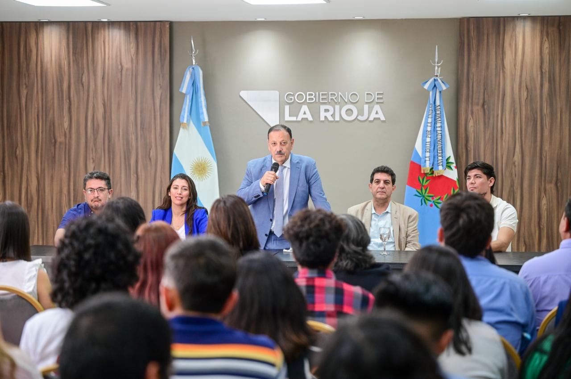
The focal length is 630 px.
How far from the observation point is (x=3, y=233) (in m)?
3.21

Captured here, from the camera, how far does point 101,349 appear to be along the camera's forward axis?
1105 mm

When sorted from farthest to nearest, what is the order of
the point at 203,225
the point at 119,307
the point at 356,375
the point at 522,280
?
the point at 203,225 > the point at 522,280 > the point at 119,307 > the point at 356,375

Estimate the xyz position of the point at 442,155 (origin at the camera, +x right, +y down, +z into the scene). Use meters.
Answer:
(1.79, -0.39, 7.12)

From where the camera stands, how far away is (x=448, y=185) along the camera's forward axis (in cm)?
712

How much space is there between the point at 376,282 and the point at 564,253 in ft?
3.11

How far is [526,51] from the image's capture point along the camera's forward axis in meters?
7.12

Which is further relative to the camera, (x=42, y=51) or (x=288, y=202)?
(x=42, y=51)

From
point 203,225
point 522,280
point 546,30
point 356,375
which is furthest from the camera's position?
point 546,30

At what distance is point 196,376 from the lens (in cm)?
163

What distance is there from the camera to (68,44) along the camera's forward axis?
7.63 m

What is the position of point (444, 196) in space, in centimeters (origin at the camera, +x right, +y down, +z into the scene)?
(181, 8, 713)

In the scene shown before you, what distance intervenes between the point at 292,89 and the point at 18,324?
5.28 m

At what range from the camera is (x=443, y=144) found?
281 inches

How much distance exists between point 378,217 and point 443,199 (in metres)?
1.76

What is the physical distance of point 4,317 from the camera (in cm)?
282

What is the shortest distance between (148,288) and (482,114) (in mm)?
5532

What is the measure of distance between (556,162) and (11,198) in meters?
6.53

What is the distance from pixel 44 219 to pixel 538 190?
19.4 ft

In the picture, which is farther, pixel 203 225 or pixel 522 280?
pixel 203 225

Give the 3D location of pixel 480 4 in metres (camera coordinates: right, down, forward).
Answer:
(2.03, -1.93, 6.51)

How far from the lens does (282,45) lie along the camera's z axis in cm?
764

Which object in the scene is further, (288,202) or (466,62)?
(466,62)
